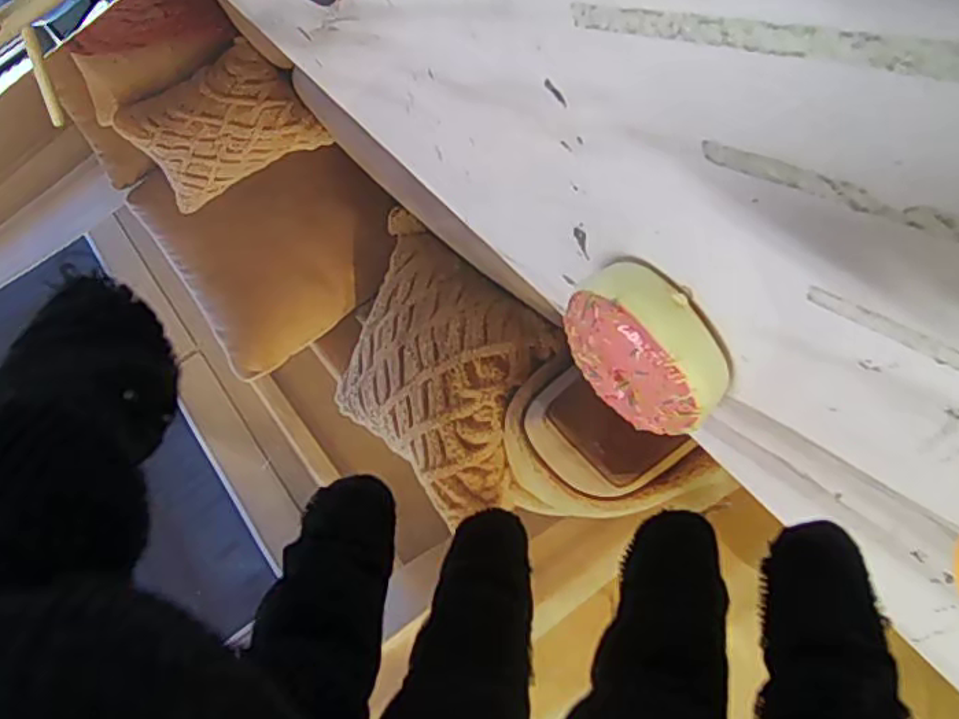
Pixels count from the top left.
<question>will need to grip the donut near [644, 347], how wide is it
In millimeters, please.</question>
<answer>Around 74 millimeters</answer>
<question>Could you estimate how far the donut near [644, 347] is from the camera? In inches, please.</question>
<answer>Around 12.0 inches</answer>
